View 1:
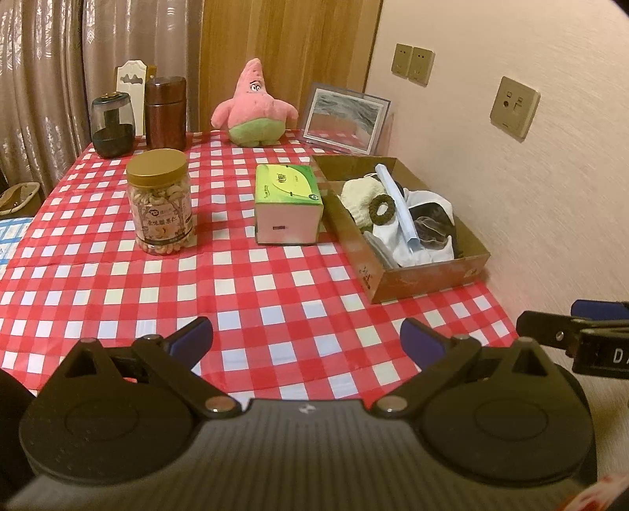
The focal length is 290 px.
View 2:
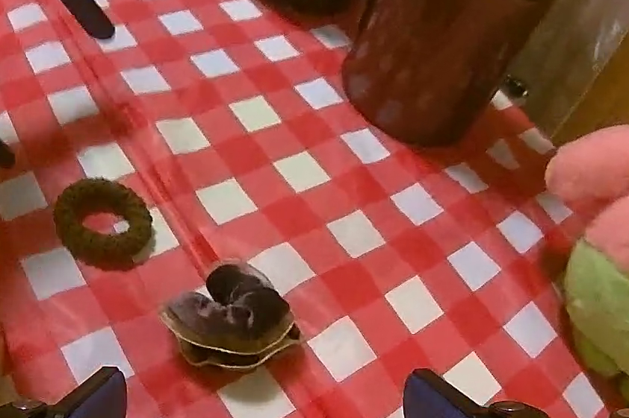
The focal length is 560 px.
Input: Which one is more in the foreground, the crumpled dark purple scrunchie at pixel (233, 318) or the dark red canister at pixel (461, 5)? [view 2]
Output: The crumpled dark purple scrunchie
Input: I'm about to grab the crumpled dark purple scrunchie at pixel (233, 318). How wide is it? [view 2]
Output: 5.5 cm
